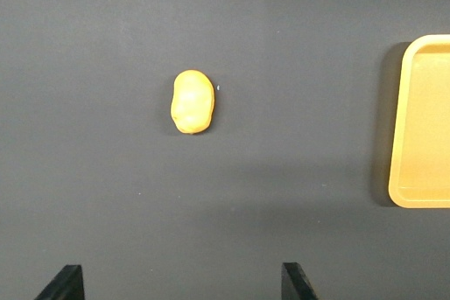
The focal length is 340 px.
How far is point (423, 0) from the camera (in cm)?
49.5
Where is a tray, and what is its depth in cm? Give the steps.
Location: (439, 119)
Edges: (435, 36), (435, 207)
Size in pixels = 207 - 36 = 171 px
Actual size ≈ 26.5 cm
Depth = focal length × actual size / size in pixels = 340 × 26.5 / 171 = 52.7 cm
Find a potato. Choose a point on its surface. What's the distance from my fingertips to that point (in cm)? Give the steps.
Where the fingertips would meet: at (183, 285), depth ≈ 16.4 cm
Potato: at (192, 101), depth ≈ 49.6 cm
Forward = object depth - fingertip depth = 49.6 - 16.4 = 33.2 cm
Right of the fingertips ≈ -0.8 cm
Down from the fingertips ≈ -14.4 cm
Straight-line distance = √(forward² + right² + down²) = √(33.2² + (-0.8)² + (-14.4)²) = 36.2 cm
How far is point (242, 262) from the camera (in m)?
0.597
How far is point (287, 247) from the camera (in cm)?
58.8
